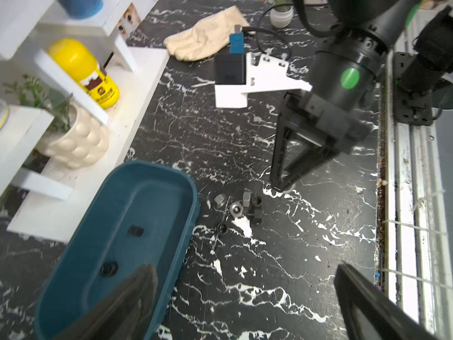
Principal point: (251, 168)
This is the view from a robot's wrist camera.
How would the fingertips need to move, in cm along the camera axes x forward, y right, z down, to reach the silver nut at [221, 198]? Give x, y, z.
(23.9, -4.5, 0.3)
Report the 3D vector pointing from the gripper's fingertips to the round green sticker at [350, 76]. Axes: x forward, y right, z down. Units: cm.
(7.5, 9.2, -12.5)
